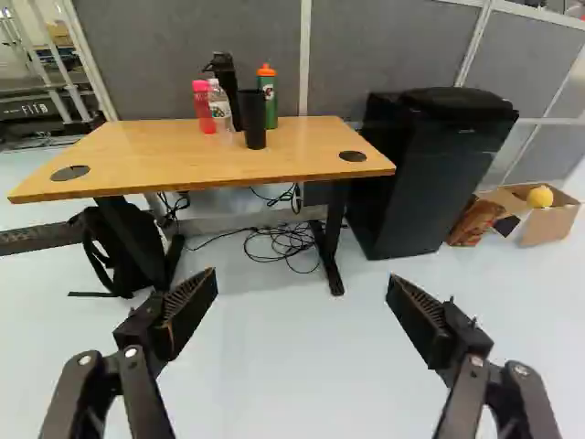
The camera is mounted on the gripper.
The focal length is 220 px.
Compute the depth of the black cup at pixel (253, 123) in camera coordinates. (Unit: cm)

69.1 cm

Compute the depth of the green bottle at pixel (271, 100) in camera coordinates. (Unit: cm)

84.8 cm

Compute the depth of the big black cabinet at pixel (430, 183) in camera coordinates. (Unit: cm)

98.4 cm

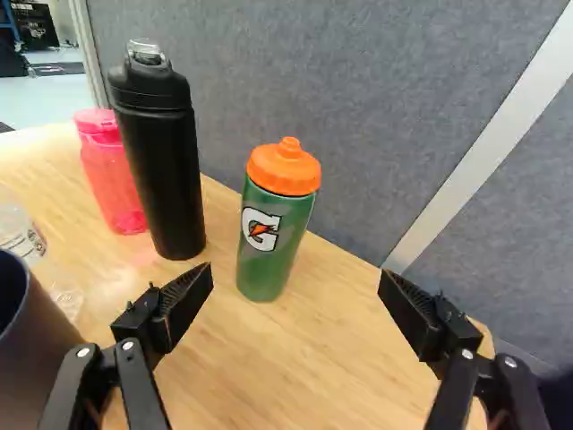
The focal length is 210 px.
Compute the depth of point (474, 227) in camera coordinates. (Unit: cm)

32.1 cm

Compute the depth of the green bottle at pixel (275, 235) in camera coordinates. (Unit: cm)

21.2 cm

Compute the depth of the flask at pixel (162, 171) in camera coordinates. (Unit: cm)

22.9 cm

